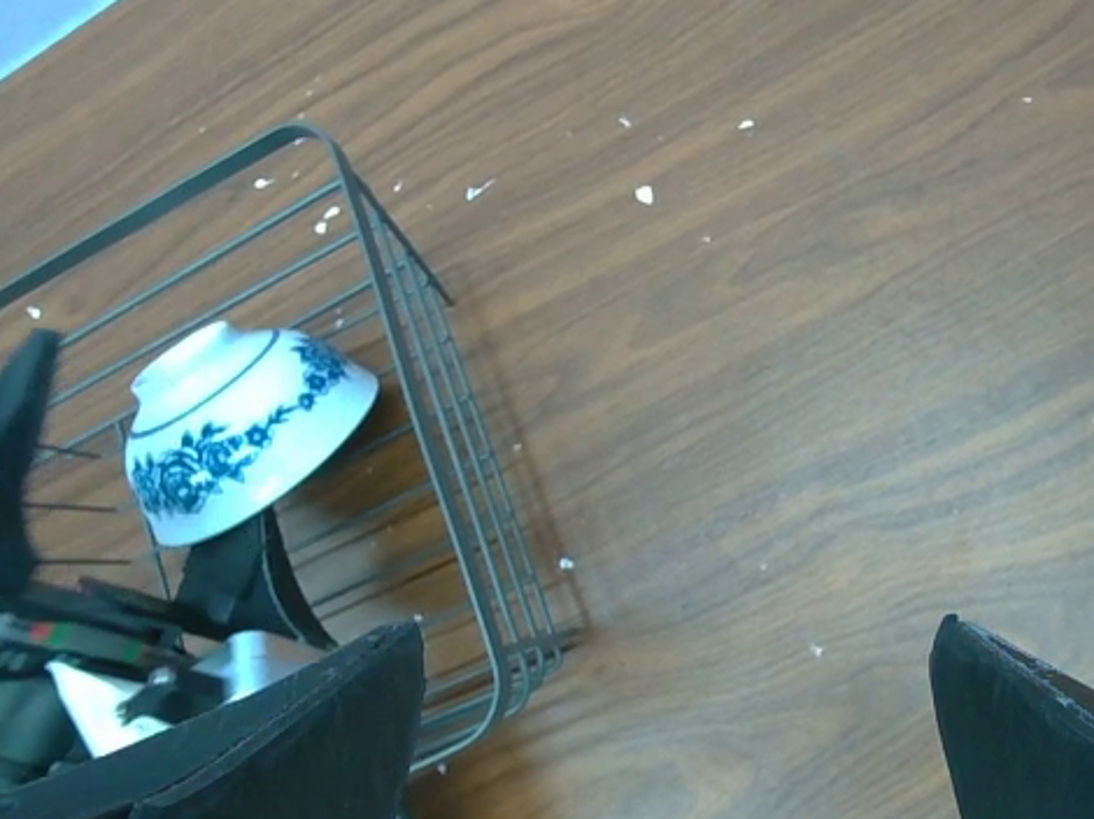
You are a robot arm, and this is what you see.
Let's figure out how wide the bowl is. 97 millimetres
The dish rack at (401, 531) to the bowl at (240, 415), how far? 113 millimetres
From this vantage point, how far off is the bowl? 358 millimetres
